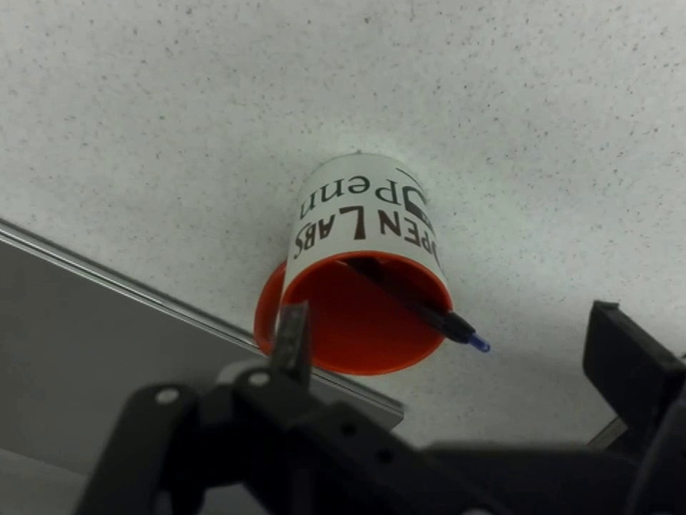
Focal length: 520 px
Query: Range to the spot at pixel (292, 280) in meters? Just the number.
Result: 0.244
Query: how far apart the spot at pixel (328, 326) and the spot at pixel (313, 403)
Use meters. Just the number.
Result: 0.183
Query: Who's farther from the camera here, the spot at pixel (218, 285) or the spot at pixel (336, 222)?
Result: spot at pixel (218, 285)
